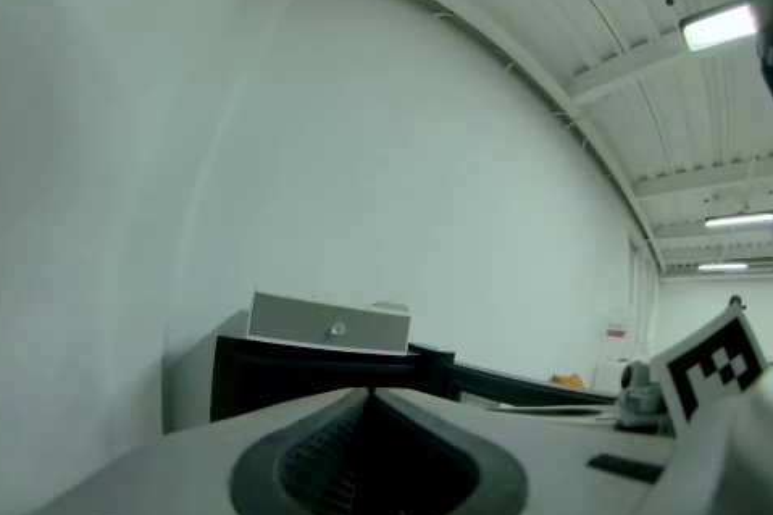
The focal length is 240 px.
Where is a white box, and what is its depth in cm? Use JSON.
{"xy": [328, 323], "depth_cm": 33.6}
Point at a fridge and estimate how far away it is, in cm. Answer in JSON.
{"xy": [315, 375], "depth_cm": 34.0}
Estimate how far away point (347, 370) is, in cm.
35.5
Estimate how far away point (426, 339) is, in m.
0.849
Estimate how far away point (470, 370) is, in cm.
35.1
